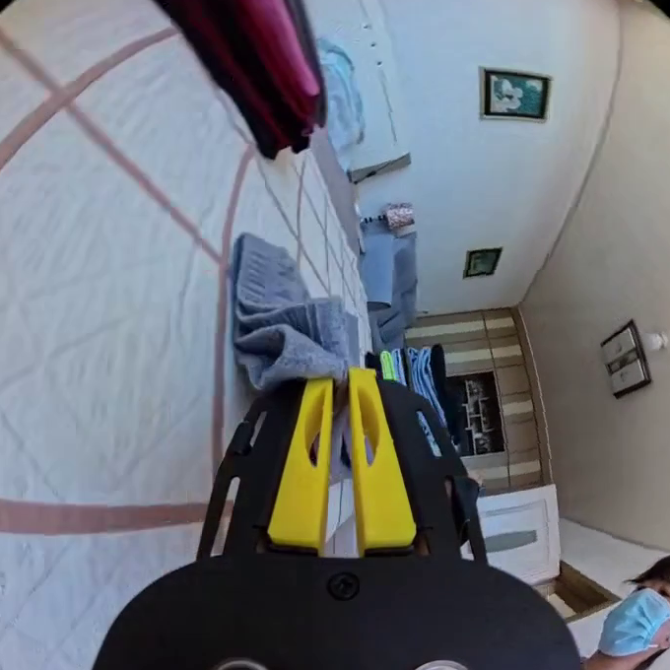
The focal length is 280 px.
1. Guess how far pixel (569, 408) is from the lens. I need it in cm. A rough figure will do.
264 cm.
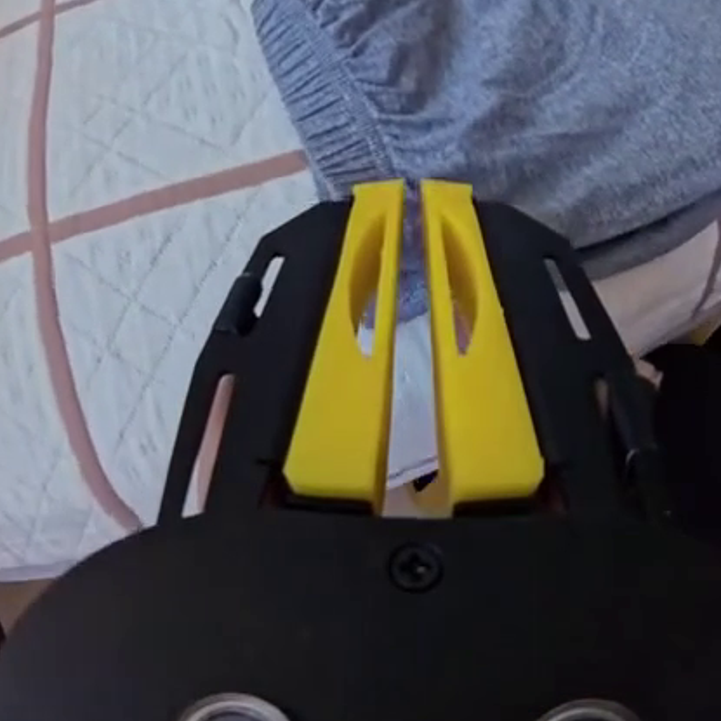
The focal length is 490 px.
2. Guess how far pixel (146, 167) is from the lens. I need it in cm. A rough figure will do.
22 cm.
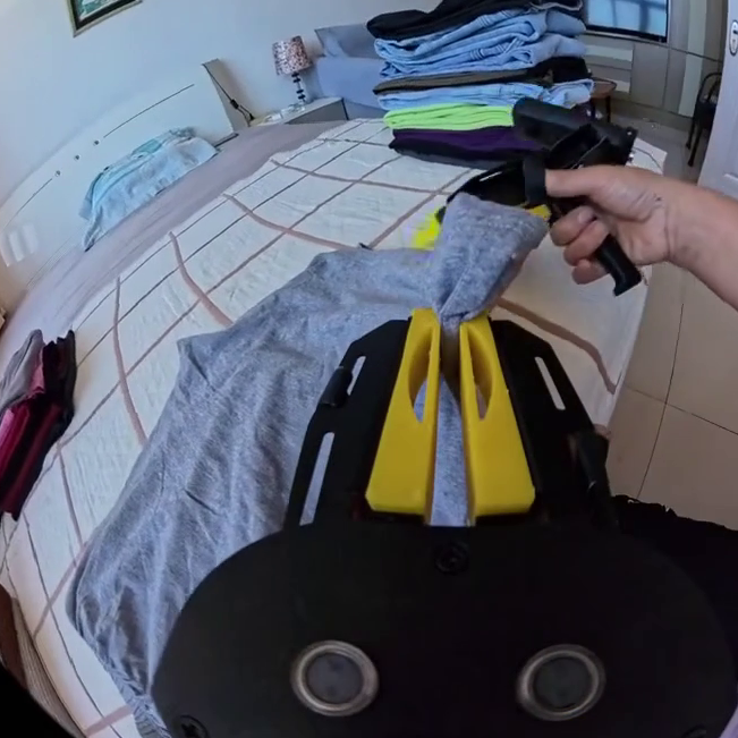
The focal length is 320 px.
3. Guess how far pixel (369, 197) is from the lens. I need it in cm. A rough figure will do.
50 cm.
